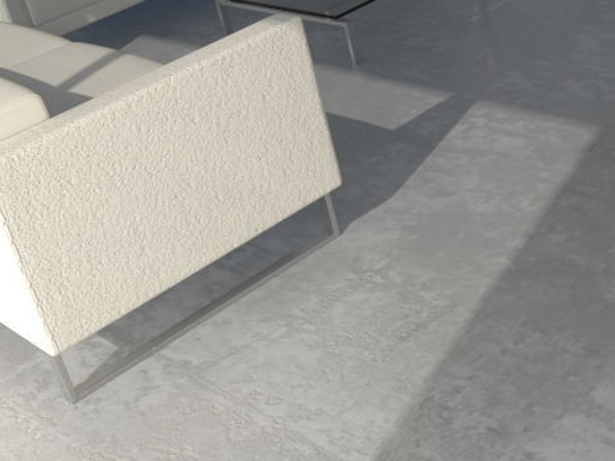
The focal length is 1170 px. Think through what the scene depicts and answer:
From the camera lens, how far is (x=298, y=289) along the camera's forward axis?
2.76 metres

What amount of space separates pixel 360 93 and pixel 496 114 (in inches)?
21.3

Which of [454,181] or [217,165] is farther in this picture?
[454,181]

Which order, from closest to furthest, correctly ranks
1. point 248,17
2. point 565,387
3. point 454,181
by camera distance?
point 565,387 < point 454,181 < point 248,17

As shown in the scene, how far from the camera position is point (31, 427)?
2544 millimetres

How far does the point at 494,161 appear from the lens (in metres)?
3.09

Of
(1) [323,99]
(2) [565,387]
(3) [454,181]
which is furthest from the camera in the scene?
(1) [323,99]

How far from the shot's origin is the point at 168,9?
502cm

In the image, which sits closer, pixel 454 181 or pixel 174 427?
pixel 174 427

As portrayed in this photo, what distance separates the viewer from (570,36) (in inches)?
147

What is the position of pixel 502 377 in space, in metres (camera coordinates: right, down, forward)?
(0.38, 0.29, 2.29)

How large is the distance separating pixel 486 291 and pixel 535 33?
154 cm

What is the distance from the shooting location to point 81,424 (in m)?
2.51

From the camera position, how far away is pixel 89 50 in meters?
3.48

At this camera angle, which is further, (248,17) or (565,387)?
(248,17)

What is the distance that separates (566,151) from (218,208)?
0.99 meters

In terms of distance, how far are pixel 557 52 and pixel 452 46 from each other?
0.40 m

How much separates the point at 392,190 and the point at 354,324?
605 mm

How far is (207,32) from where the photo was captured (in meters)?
4.63

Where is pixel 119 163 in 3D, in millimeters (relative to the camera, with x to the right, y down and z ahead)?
(-381, -139, 2440)

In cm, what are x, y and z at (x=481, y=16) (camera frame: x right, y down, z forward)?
(61, -76, 409)

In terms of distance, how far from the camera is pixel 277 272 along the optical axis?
9.33 feet

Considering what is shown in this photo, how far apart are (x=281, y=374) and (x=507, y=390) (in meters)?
0.50
